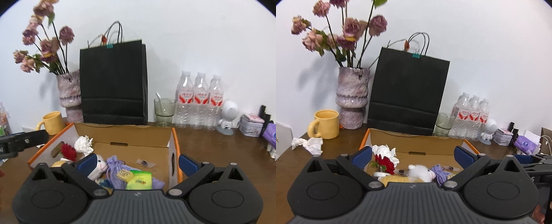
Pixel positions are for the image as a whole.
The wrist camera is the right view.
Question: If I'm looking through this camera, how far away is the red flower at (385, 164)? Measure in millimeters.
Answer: Approximately 262 mm.

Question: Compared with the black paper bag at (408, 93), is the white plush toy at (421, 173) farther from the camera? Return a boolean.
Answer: false

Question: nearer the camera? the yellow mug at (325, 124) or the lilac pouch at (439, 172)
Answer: The lilac pouch is nearer.

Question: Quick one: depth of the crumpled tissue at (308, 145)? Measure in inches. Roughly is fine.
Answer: Somewhere near 11 in.

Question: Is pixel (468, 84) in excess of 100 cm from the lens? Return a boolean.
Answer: false

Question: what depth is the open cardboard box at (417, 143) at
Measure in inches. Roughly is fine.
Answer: I'd estimate 16 in.

